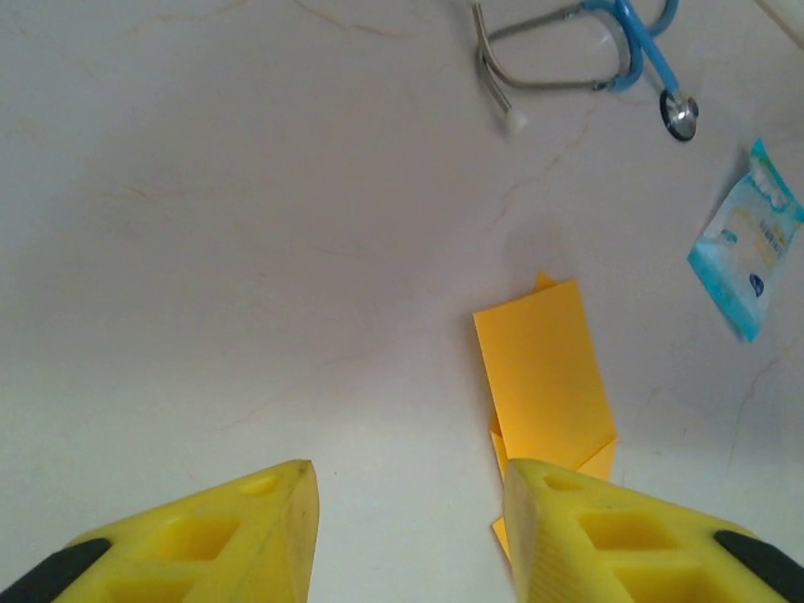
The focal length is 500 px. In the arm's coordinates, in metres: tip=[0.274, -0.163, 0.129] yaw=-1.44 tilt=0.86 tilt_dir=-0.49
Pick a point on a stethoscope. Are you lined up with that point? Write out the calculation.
Stethoscope: at (635, 32)
Where the gripper would land if lowered straight down: (242, 448)
Gap right in the picture ≈ 0.261 m
Gap up in the picture ≈ 0.284 m
Picture right, in the arm's axes = (cos(yaw), sin(yaw)) = (cos(-1.44), sin(-1.44)) = (0.130, -0.991)
Picture up, in the arm's axes = (-sin(yaw), cos(yaw)) = (0.991, 0.130)
Move = gap right × picture right + gap up × picture up = 0.261 × (0.130, -0.991) + 0.284 × (0.991, 0.130) = (0.315, -0.222) m
New position = tip + move = (0.274, -0.163) + (0.315, -0.222) = (0.589, -0.385) m
Length of the move = √(0.315² + (-0.222)²) = 0.385 m
Lined up (within 0.02 m)? 0.385 ≥ 0.02, so no
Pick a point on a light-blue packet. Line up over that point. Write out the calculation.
Light-blue packet: at (748, 239)
Where the gripper would land if lowered straight down: (242, 448)
Gap right in the picture ≈ 0.397 m
Gap up in the picture ≈ 0.149 m
Picture right, in the arm's axes = (cos(yaw), sin(yaw)) = (cos(-1.44), sin(-1.44)) = (0.130, -0.991)
Picture up, in the arm's axes = (-sin(yaw), cos(yaw)) = (0.991, 0.130)
Move = gap right × picture right + gap up × picture up = 0.397 × (0.130, -0.991) + 0.149 × (0.991, 0.130) = (0.199, -0.374) m
New position = tip + move = (0.274, -0.163) + (0.199, -0.374) = (0.473, -0.537) m
Length of the move = √(0.199² + (-0.374)²) = 0.424 m
Lined up before moving (within 0.02 m)? 0.424 ≥ 0.02, so no
